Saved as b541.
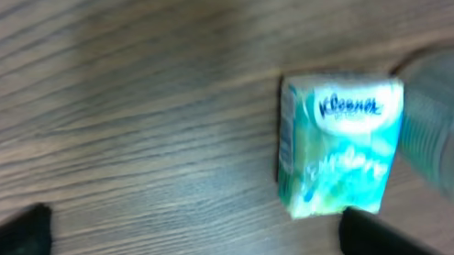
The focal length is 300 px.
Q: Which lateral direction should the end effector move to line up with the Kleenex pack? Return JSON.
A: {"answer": "right"}
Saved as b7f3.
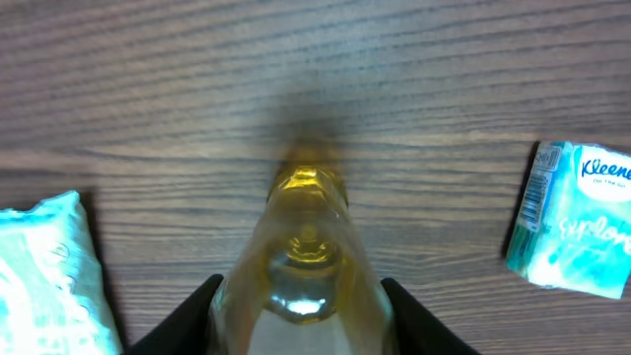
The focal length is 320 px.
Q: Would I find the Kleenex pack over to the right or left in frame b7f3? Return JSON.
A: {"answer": "right"}
